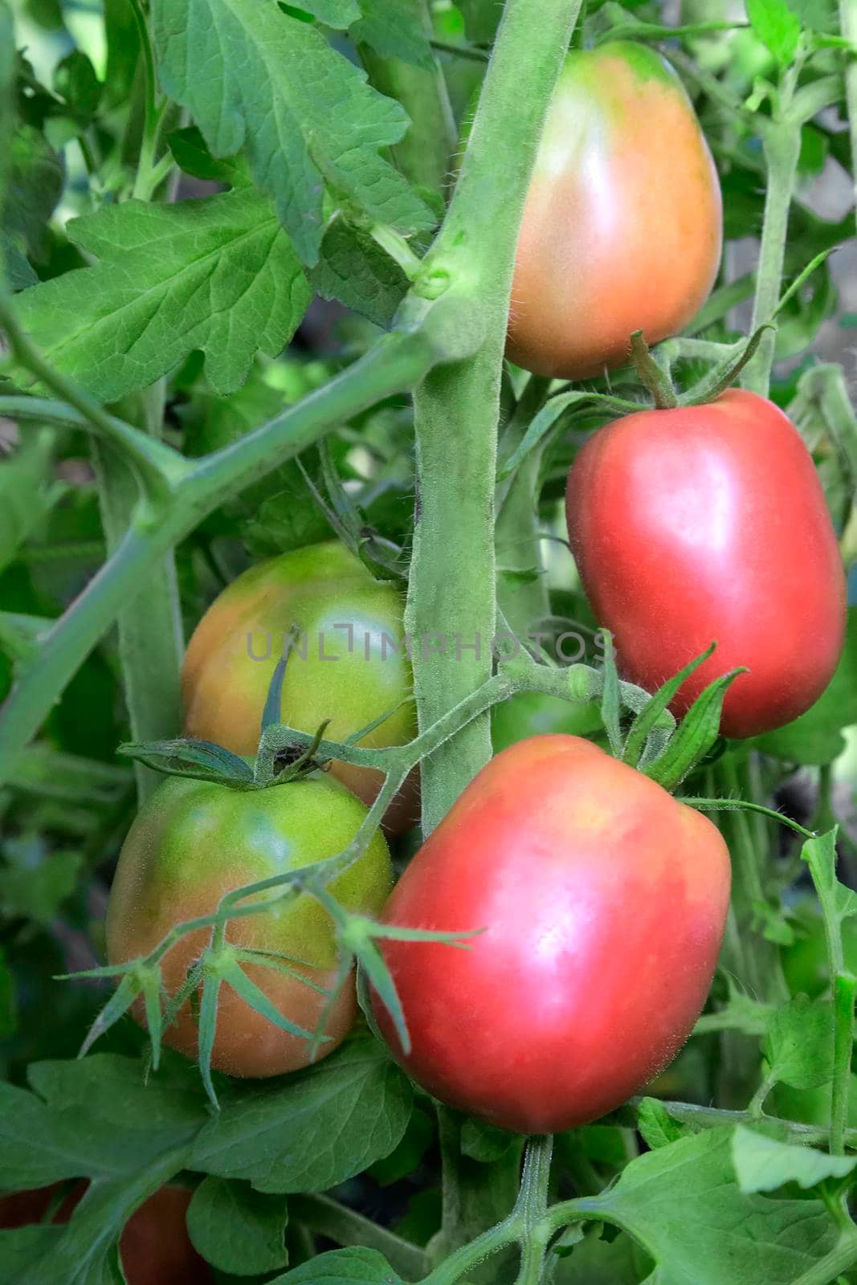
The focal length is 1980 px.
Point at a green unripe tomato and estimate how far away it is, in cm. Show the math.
Pixel: (230, 858)
Edges: (222, 787), (276, 1074)
Size in pixels = √((276 − 222)² + (1074 − 787)²) = 292 px
Physical size ≈ 6.7 cm
Distance = focal length × physical size / size in pixels = 1980 × 6.7 / 292 = 45.4 cm
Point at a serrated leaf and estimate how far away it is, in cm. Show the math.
Pixel: (169, 293)
Edges: (27, 329), (297, 260)
Size in pixels = √((297 − 27)² + (329 − 260)²) = 279 px
Physical size ≈ 6.4 cm
Distance = focal length × physical size / size in pixels = 1980 × 6.4 / 279 = 45.4 cm
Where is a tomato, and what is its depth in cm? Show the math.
Pixel: (555, 936)
Edges: (486, 1117), (621, 766)
Size in pixels = √((621 − 486)² + (1117 − 766)²) = 376 px
Physical size ≈ 7.8 cm
Distance = focal length × physical size / size in pixels = 1980 × 7.8 / 376 = 41.1 cm
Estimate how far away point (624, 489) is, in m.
0.463
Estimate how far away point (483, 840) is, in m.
0.414
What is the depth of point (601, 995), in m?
0.405
